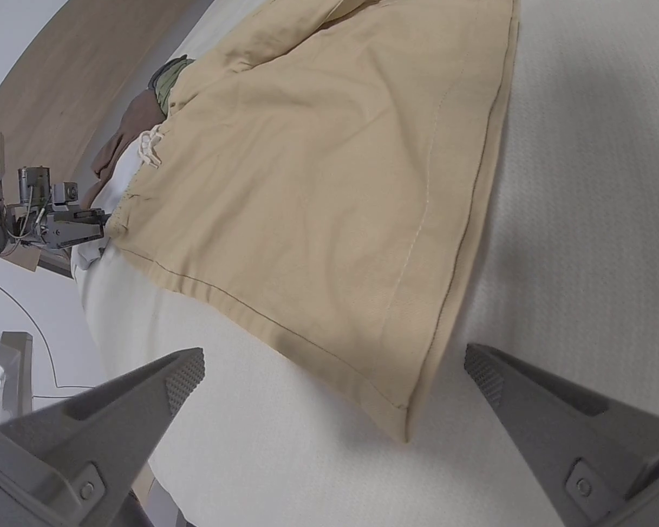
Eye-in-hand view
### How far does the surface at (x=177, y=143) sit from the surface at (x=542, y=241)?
13.2 inches

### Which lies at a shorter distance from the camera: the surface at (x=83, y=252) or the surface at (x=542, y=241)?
the surface at (x=542, y=241)

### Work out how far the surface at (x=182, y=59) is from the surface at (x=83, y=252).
18.1 inches

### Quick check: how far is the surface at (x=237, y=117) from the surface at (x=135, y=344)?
9.6 inches

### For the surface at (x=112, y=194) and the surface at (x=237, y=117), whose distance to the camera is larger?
the surface at (x=112, y=194)

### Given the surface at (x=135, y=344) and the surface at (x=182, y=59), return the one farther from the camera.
the surface at (x=182, y=59)

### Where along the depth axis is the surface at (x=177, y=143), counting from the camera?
10.8 inches

